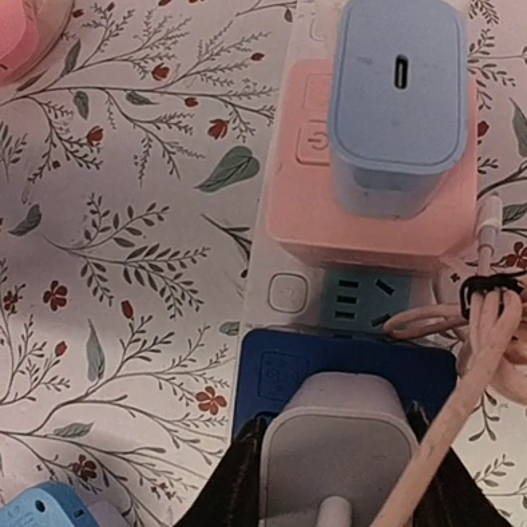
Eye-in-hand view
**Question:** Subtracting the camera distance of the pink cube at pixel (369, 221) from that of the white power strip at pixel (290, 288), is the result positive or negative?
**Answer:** positive

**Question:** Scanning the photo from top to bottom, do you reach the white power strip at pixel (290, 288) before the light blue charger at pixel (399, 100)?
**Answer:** no

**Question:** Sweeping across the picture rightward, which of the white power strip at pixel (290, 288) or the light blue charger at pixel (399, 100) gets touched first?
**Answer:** the white power strip

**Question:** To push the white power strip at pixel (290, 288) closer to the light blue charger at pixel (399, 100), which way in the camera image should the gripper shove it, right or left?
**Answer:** right

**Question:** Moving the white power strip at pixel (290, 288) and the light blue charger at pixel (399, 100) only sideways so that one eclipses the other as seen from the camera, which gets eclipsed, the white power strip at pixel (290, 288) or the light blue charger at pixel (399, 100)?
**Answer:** the white power strip

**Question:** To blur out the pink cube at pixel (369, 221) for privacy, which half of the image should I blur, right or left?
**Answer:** right

